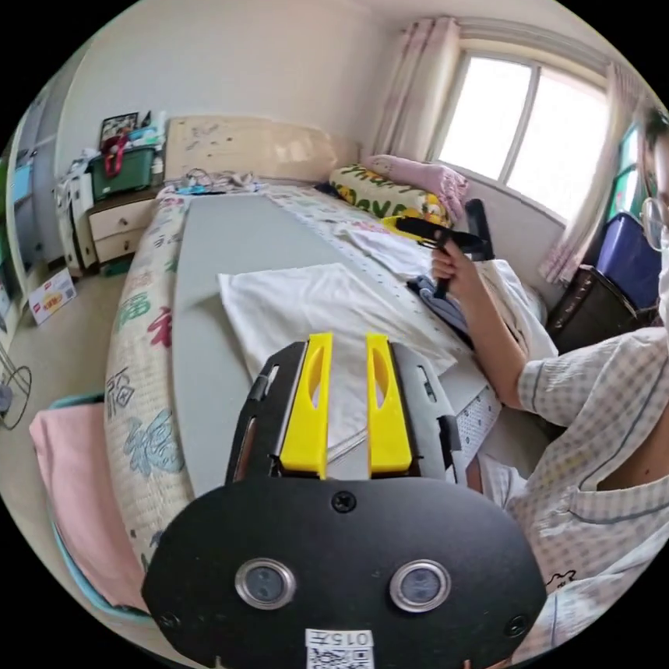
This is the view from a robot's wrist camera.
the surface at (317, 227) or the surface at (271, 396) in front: surface at (271, 396)
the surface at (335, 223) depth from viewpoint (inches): 39.7
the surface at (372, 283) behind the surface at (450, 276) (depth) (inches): 8.9
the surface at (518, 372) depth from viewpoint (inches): 13.4
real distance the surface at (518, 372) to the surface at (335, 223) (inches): 39.1
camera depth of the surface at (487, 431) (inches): 12.4
